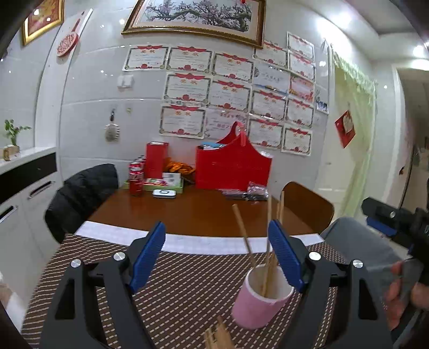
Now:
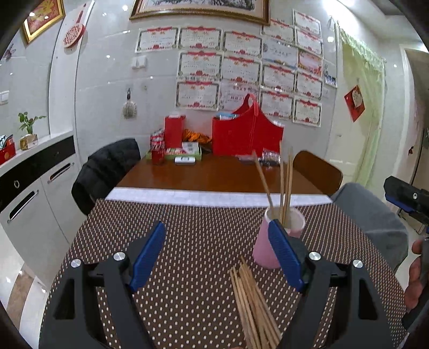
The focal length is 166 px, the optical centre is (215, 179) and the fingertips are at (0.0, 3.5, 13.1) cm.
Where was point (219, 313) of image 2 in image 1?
out of view
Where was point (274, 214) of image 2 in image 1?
[258, 276]
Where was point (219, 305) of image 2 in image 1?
out of view
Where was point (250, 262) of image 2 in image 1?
[229, 322]
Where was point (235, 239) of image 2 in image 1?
[213, 295]
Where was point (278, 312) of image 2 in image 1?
out of view
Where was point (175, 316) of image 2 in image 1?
out of view
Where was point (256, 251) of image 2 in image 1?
[236, 310]
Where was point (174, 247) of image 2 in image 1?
[144, 302]
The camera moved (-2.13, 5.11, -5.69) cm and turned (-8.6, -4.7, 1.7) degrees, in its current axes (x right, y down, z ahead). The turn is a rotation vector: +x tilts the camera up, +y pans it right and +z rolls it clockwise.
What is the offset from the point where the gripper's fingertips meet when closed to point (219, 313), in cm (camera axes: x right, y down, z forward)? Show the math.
Match in image 1: out of view, so can't triangulate
Estimated depth ~ 20.1 cm
Right of the camera ~ 0.5 cm
Down from the camera ~ 21.3 cm
From the fingertips = (right, down, depth) - fingertips = (0.5, 21.3, 20.1) - (0.0, 3.5, 13.1) = (0.5, 17.8, 7.0) cm
Between the fingers? no
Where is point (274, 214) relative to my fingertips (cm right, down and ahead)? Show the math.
Match in image 1: (258, 276)
Lens distortion: too large to triangulate
Estimated depth ~ 30.2 cm
Right of the camera ~ 11.4 cm
Down from the camera ~ 6.8 cm
From the fingertips = (right, down, depth) - fingertips = (11.4, 6.8, 30.2) - (0.0, 3.5, 13.1) = (11.4, 3.3, 17.1) cm
Between the fingers? no
